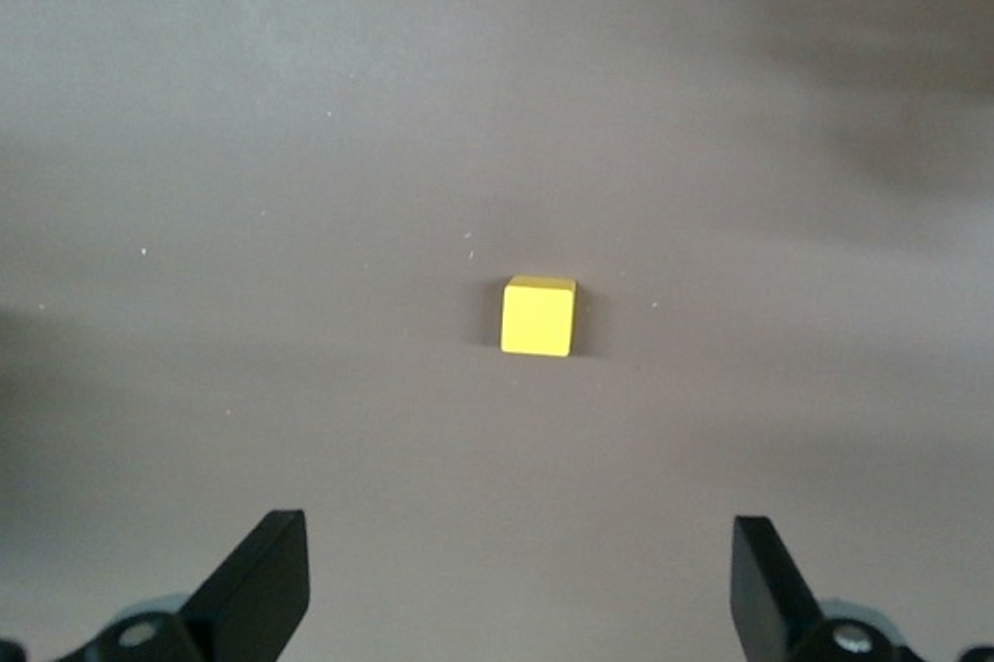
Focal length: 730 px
(1) i need the depth for the yellow block
Answer in cm. Number only.
Solution: 52.7
